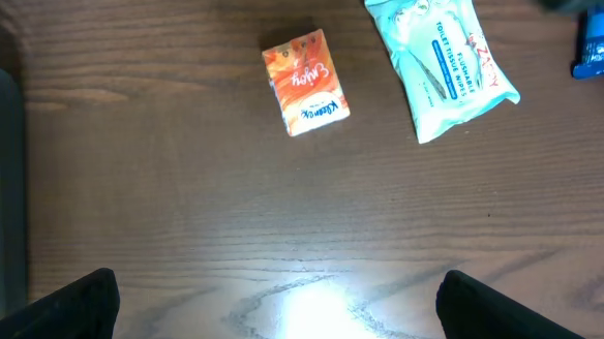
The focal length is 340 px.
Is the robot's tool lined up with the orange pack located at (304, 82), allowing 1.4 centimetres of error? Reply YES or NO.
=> NO
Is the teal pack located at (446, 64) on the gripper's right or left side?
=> right
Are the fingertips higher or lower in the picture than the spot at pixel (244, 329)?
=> higher
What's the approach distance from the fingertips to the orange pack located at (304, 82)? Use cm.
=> 20.4 centimetres
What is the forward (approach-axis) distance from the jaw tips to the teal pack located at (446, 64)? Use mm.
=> 226 millimetres
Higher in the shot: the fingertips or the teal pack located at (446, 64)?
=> the teal pack located at (446, 64)
